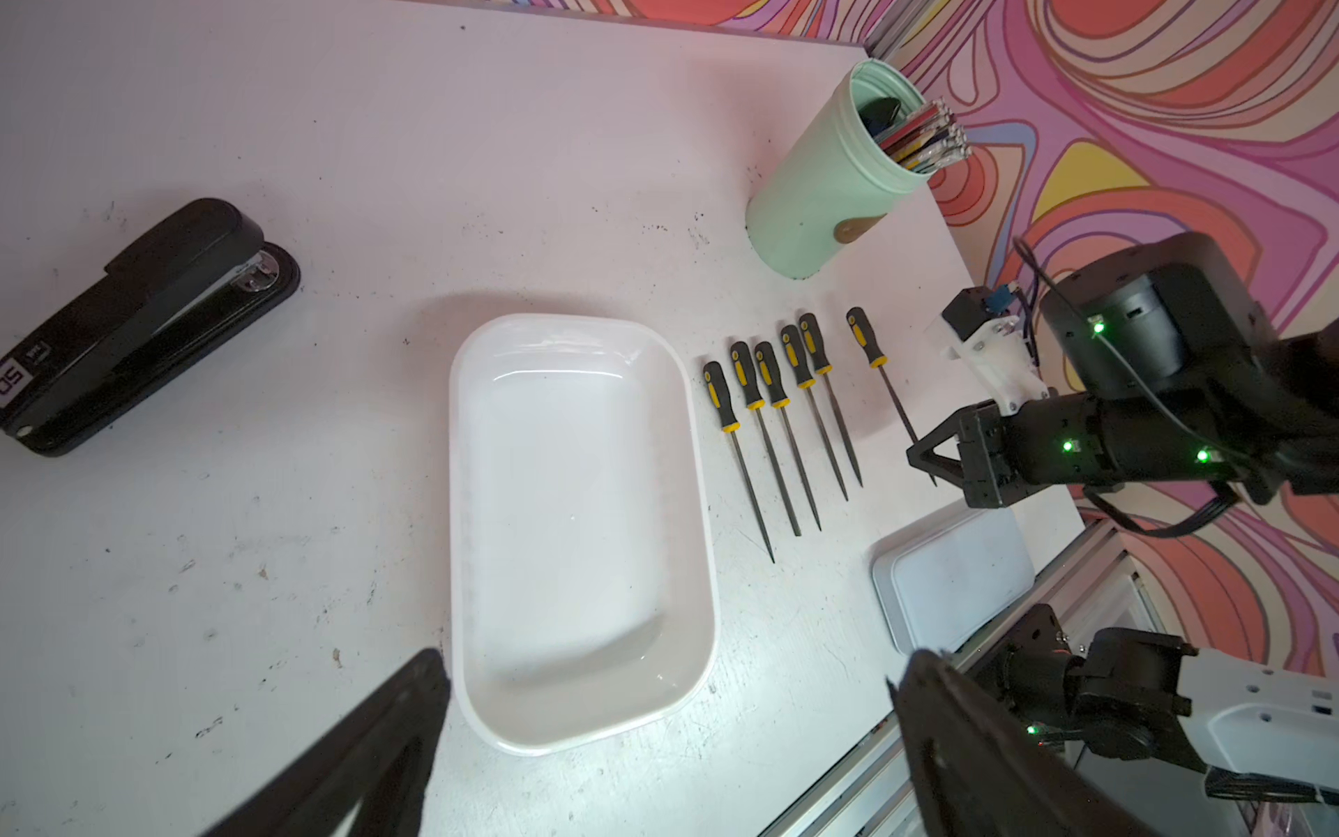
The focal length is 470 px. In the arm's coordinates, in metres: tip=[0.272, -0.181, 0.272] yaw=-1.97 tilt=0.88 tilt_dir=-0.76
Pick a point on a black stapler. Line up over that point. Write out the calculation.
Black stapler: at (144, 319)
Spot straight below the gripper: (523, 611)
Error right in the picture ≈ -0.216 m
Error up in the picture ≈ 0.142 m
Picture right, in the arm's axes = (cos(yaw), sin(yaw)) = (cos(-1.97), sin(-1.97)) = (-0.389, -0.921)
Picture up, in the arm's axes = (-sin(yaw), cos(yaw)) = (0.921, -0.389)
Move = error right × picture right + error up × picture up = -0.216 × (-0.389, -0.921) + 0.142 × (0.921, -0.389) = (0.215, 0.144) m
New position = tip + move = (0.272, -0.181) + (0.215, 0.144) = (0.487, -0.037) m
Distance to move = √(0.215² + 0.144²) = 0.259 m
Lined up to begin with (within 0.02 m)? 0.259 ≥ 0.02, so no
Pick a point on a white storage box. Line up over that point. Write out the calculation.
White storage box: at (581, 522)
Spot straight below the gripper: (523, 611)
Error right in the picture ≈ 0.036 m
Error up in the picture ≈ 0.058 m
Picture right, in the arm's axes = (cos(yaw), sin(yaw)) = (cos(-1.97), sin(-1.97)) = (-0.389, -0.921)
Picture up, in the arm's axes = (-sin(yaw), cos(yaw)) = (0.921, -0.389)
Move = error right × picture right + error up × picture up = 0.036 × (-0.389, -0.921) + 0.058 × (0.921, -0.389) = (0.039, -0.056) m
New position = tip + move = (0.272, -0.181) + (0.039, -0.056) = (0.311, -0.237) m
Distance to move = √(0.039² + (-0.056)²) = 0.068 m
Lined up to begin with (within 0.02 m)? 0.068 ≥ 0.02, so no
